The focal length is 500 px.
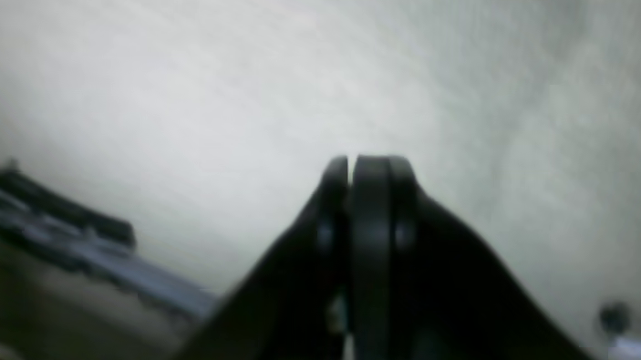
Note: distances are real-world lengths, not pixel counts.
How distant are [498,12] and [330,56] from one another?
0.079m

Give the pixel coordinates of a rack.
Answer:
(53, 230)

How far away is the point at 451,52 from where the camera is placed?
8.84 inches

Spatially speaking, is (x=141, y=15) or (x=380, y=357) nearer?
(x=380, y=357)

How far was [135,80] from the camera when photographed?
0.937 feet

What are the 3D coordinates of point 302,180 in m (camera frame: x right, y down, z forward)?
(-0.009, 0.000, 0.294)

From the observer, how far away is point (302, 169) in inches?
11.34

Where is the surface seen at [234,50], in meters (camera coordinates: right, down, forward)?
(-0.041, -0.063, 0.257)

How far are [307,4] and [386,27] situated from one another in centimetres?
3.7

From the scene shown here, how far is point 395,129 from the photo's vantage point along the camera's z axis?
255mm

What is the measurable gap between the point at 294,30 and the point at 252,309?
0.189 meters

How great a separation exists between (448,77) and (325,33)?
6.0 centimetres

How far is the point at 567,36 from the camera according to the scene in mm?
205

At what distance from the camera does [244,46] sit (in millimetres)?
253

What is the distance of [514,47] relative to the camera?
8.44 inches

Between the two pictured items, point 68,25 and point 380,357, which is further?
point 68,25

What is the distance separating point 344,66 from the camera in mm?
244
